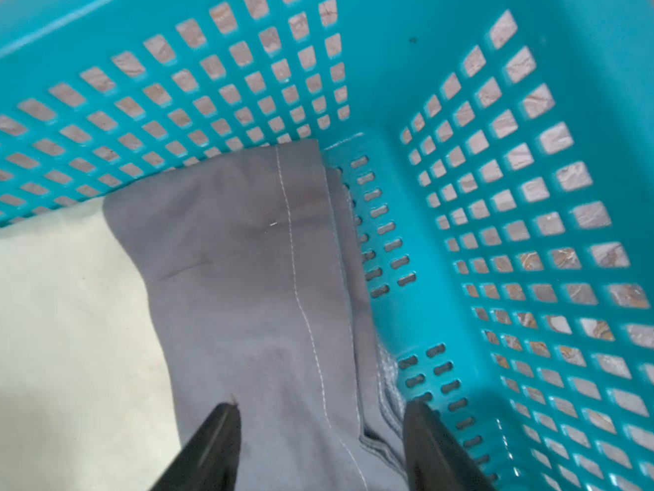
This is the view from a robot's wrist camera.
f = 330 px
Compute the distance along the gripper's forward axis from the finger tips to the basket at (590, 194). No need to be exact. 19 mm
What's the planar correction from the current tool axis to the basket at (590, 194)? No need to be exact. right: 66 mm, then up: 57 mm
